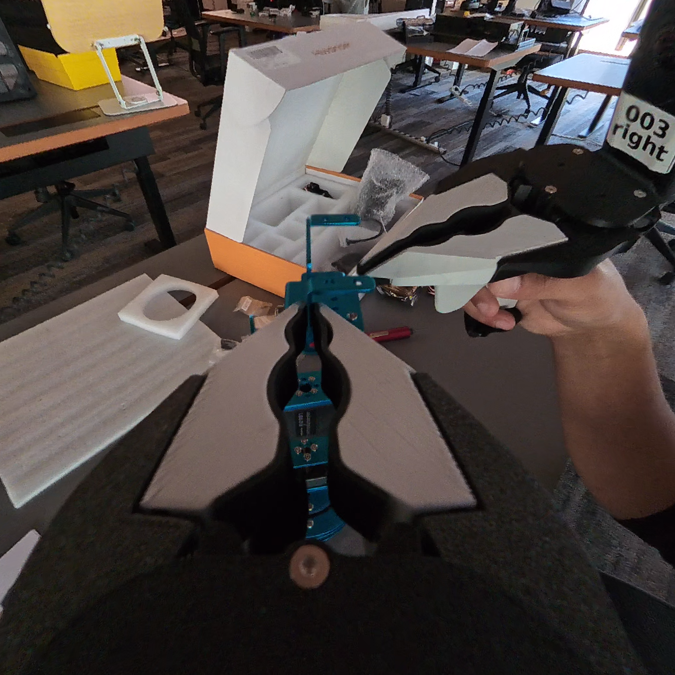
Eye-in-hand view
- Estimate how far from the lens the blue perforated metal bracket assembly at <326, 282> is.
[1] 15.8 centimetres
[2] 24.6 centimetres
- [1]
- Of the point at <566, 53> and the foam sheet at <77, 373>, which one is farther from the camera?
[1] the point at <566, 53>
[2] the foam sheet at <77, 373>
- [1]
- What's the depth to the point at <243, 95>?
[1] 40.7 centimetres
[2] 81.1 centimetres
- [1]
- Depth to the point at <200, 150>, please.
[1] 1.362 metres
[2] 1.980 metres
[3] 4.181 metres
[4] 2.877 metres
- [4]
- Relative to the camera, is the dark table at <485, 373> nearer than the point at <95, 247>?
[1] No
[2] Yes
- [2]
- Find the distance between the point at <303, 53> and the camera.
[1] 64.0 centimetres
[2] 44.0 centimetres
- [2]
